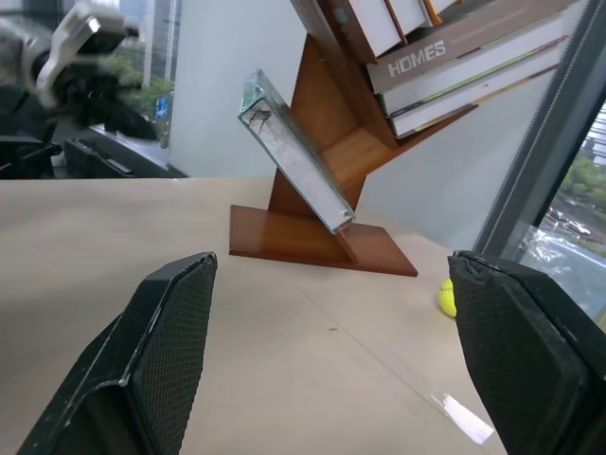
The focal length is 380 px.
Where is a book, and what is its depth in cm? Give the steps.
Pixel: (423, 116)
Endpoints: (394, 129), (561, 54)
Apparent size = sqrt((561 - 394)^2 + (129 - 54)^2) = 183 px
True size: about 21.8 cm
Depth = focal length * true size / apparent size = 380 * 21.8 / 183 = 45.3 cm
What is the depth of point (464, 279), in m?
0.09
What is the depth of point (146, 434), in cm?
6.2
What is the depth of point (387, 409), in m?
0.30
